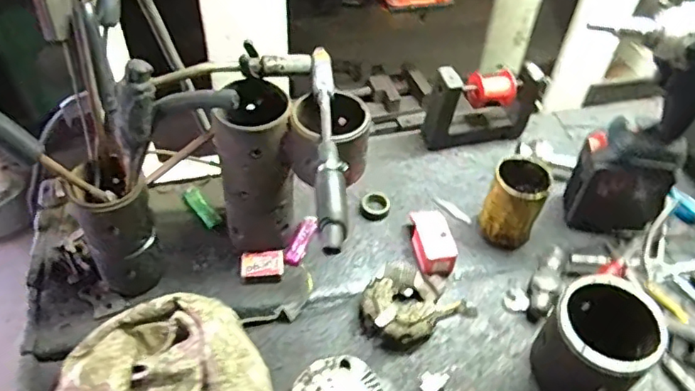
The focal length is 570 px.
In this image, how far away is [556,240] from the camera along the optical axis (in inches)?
32.20

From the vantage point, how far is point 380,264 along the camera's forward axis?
776 mm

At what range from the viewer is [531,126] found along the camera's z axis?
3.130 feet

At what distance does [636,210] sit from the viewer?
0.822 meters

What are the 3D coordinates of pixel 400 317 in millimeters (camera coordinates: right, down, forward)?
(64, 148, 687)

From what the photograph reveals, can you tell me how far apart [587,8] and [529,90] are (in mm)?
287

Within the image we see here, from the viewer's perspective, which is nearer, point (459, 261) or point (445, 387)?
point (445, 387)

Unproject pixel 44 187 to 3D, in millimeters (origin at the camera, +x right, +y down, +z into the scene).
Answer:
(-446, -12, 832)

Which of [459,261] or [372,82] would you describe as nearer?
[459,261]

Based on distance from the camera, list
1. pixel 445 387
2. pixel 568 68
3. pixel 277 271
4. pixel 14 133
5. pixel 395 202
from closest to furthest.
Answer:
pixel 14 133 < pixel 445 387 < pixel 277 271 < pixel 395 202 < pixel 568 68

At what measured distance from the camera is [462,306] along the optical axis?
0.738 m

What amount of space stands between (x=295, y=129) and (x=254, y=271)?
0.717ft

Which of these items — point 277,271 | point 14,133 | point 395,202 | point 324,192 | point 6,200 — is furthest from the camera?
point 6,200

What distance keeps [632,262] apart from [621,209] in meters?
0.088

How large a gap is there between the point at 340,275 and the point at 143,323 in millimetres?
257

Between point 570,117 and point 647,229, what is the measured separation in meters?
0.290

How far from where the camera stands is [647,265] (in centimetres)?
77.9

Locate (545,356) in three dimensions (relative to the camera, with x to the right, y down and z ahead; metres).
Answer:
(0.241, 0.196, 0.688)

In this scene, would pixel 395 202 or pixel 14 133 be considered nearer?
pixel 14 133

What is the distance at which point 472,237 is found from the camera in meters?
0.806

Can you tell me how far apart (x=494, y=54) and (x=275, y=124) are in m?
0.974

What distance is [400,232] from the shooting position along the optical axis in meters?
0.819

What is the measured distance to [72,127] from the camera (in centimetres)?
68.2
